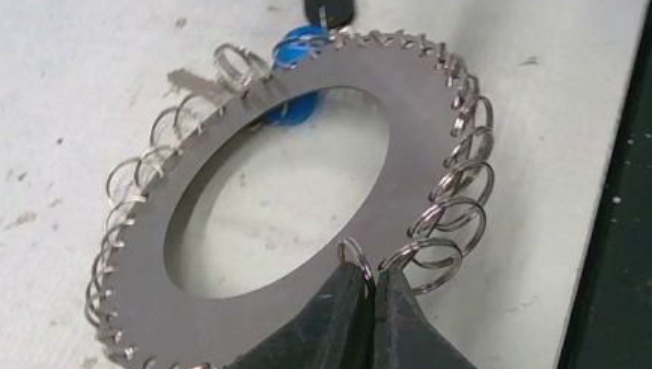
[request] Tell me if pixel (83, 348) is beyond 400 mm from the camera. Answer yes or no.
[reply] no
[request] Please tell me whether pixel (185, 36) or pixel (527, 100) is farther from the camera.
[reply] pixel (185, 36)
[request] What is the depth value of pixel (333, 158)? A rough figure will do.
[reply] 252 mm
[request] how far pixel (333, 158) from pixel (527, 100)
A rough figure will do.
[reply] 78 mm
